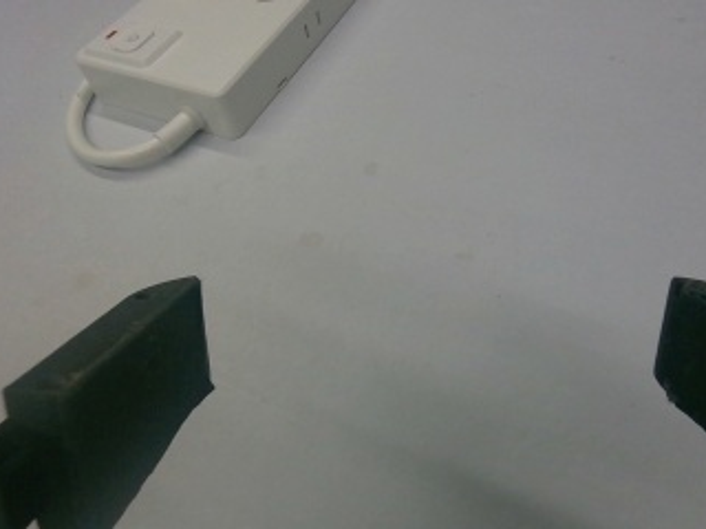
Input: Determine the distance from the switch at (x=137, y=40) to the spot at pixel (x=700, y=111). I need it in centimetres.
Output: ~25.8 centimetres.
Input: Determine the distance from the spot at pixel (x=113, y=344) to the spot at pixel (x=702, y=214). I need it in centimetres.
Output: ~19.7 centimetres.
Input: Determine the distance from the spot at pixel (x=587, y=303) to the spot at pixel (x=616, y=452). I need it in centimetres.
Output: ~4.9 centimetres.
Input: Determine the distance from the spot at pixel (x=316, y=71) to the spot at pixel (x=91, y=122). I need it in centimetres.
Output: ~11.3 centimetres.
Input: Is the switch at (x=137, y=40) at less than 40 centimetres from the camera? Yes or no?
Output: Yes.
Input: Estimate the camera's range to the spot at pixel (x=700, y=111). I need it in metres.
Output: ~0.201 metres.
